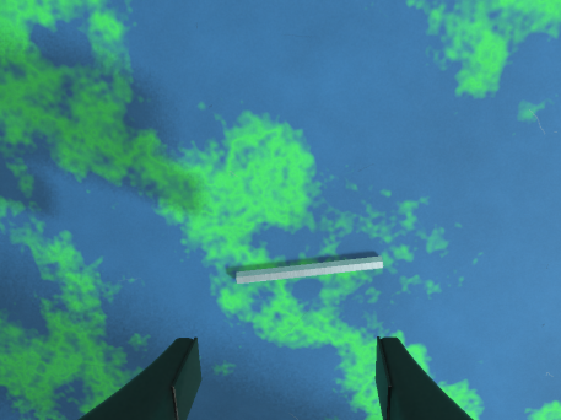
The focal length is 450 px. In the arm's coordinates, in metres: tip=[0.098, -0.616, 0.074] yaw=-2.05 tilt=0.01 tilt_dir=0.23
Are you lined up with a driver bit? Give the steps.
Driver bit: pixel (309, 269)
Spot straight below the gripper: (297, 276)
Offset right in the image ≈ 0.005 m
Offset up in the image ≈ 0.004 m
Image right, in the arm's axes = (cos(yaw), sin(yaw)) = (cos(-2.05), sin(-2.05)) = (-0.461, -0.887)
Image up, in the arm's axes = (-sin(yaw), cos(yaw)) = (0.887, -0.461)
Move = offset right × image right + offset up × image up = 0.005 × (-0.461, -0.887) + 0.004 × (0.887, -0.461) = (0.001, -0.006) m
Target = tip + move = (0.098, -0.616) + (0.001, -0.006) = (0.099, -0.622) m
Distance to move = √(0.001² + (-0.006)²) = 0.006 m
Lined up (within 0.02 m)? 0.006 < 0.02, so yes
